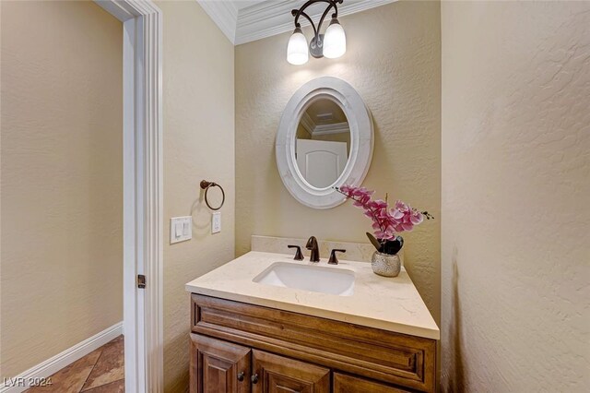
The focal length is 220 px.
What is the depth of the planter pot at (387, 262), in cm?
101.0
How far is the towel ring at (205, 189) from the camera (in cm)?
126.2
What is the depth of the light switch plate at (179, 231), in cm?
109.1
